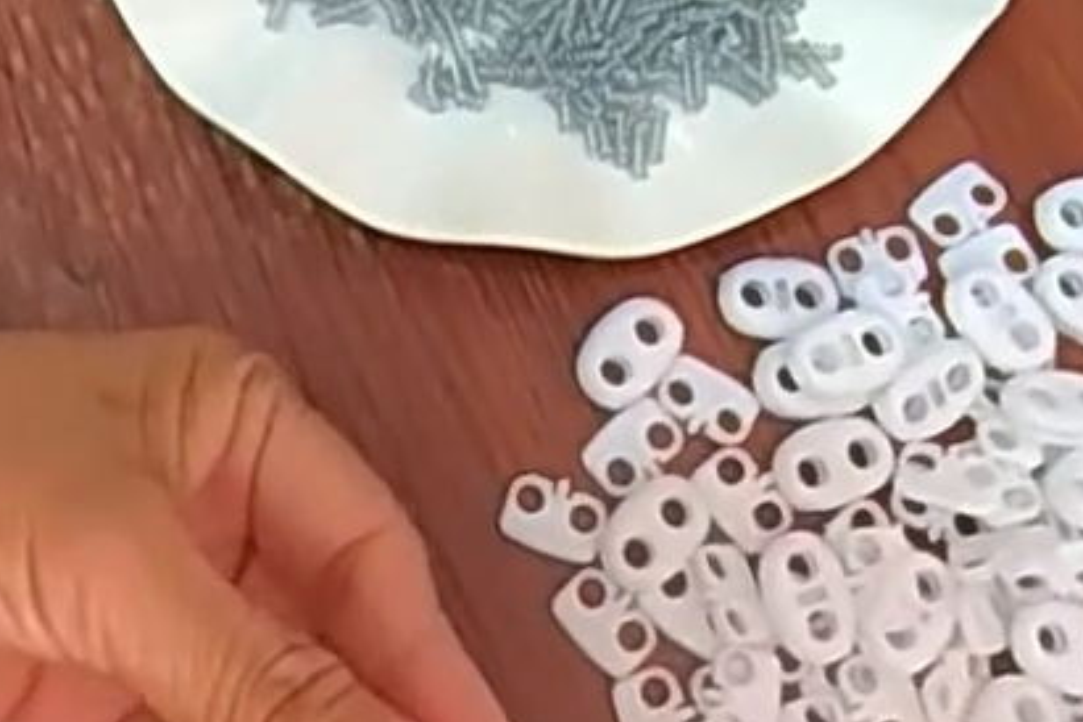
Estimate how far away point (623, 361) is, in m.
0.289
